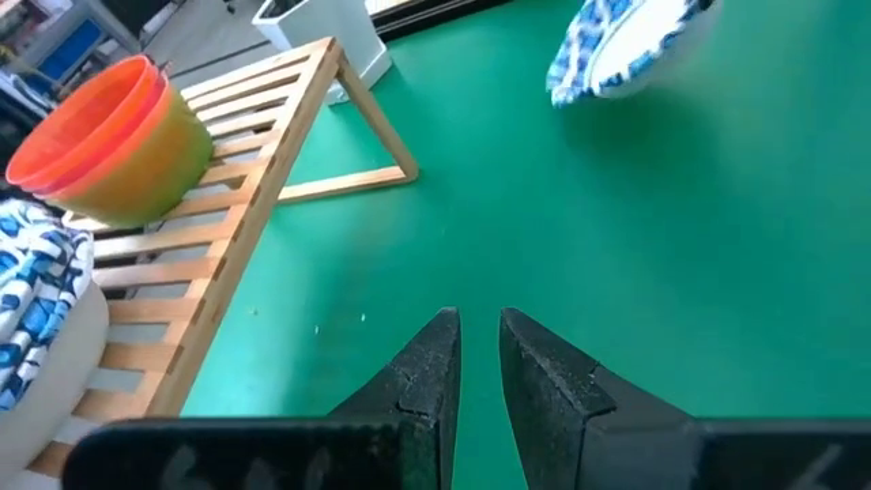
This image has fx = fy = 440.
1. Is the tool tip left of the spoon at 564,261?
I can't tell, because I don't see any spoon.
